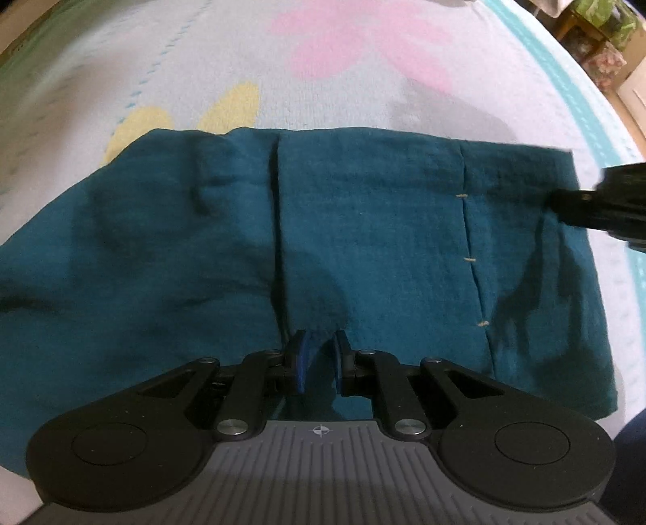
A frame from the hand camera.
The point at (418, 281) is at a depth of 159 mm.
The point at (483, 223) lies at roughly 171 mm from the camera.
From the lens, the point at (116, 151) is about 183 mm away.
Out of the point at (303, 231) and the point at (102, 120), the one further from the camera is the point at (102, 120).
Measured from the camera, the closer of the point at (220, 78) and the point at (505, 163) is the point at (505, 163).
Measured in 3D, the distance from the point at (220, 78) to the point at (505, 163) is 231 mm.
